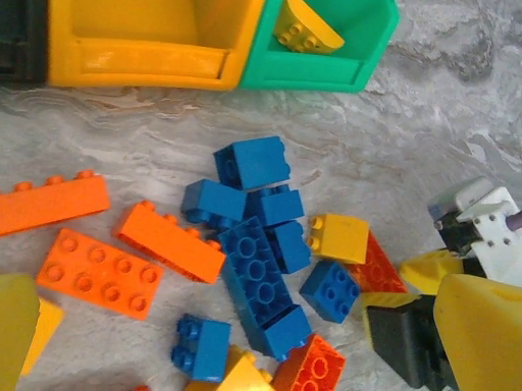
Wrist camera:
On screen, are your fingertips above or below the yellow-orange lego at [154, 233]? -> Below
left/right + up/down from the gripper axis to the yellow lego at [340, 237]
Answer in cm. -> Right 7.8 cm / down 11.7 cm
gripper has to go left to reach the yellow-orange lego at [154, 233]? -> Yes
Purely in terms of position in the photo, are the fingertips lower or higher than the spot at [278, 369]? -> Higher
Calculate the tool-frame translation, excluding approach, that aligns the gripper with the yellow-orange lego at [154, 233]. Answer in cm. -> Left 4.6 cm / down 7.1 cm
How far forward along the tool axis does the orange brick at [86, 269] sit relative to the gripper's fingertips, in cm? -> Roughly 9.8 cm
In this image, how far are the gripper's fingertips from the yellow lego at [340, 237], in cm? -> Roughly 22.1 cm
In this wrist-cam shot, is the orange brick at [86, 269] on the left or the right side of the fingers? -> Left
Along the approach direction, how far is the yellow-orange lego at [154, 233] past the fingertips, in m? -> Roughly 0.115 m
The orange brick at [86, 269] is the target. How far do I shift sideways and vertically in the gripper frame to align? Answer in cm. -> Left 8.1 cm / down 8.2 cm
